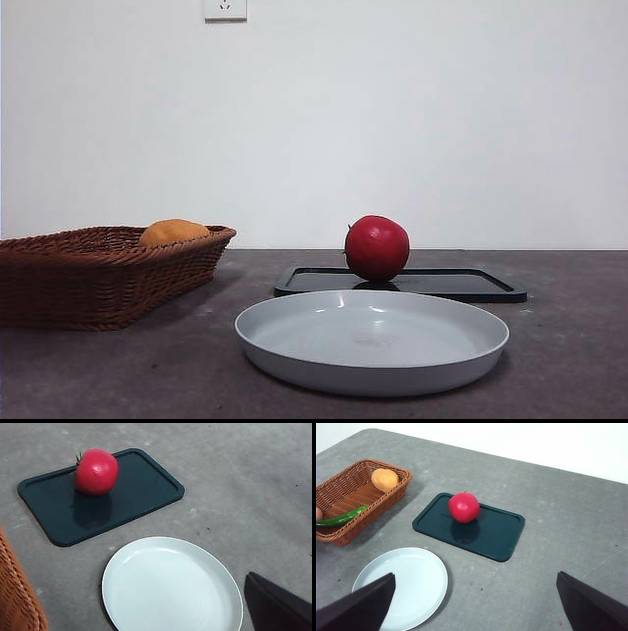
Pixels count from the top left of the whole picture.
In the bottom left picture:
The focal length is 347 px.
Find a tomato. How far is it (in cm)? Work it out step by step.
Location: (97, 471)
Edges: (94, 494), (99, 449)
Span in pixels = √((99 - 94)² + (494 - 449)²) = 45 px
Real span ≈ 7.7 cm
Depth = focal length × real span / span in pixels = 347 × 7.7 / 45 = 59.4 cm
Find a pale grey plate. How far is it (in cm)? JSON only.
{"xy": [172, 599], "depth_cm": 47.0}
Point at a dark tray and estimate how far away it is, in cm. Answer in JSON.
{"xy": [131, 494], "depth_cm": 62.0}
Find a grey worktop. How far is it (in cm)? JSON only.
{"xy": [234, 431], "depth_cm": 84.1}
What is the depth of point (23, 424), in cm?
75.3
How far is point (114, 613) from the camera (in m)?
0.442
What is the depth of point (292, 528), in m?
0.609
